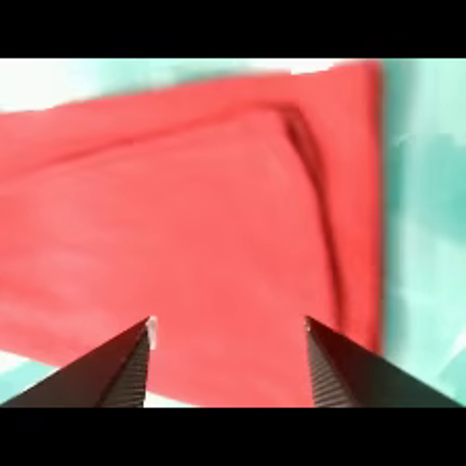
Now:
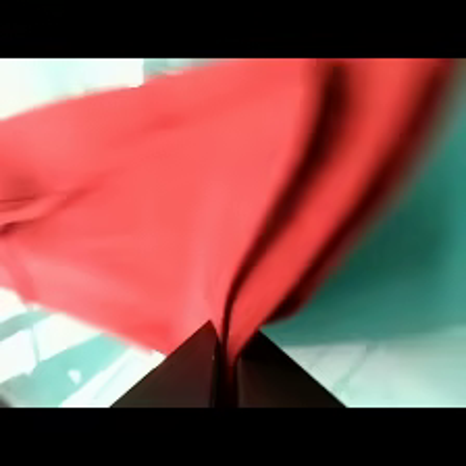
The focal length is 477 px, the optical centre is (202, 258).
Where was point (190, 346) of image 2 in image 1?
on the gripper
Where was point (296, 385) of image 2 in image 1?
on the gripper
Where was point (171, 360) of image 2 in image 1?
on the gripper
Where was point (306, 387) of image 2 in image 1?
on the gripper
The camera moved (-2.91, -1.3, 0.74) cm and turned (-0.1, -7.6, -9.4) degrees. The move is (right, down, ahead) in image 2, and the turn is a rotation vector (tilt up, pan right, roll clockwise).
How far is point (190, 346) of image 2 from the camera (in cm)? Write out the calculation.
Same point in image 1: it moves with the camera, so can't triangulate
Depth ~ 13.9 cm
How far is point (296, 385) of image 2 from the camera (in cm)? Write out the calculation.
Same point in image 1: it moves with the camera, so can't triangulate
Depth ~ 11.6 cm
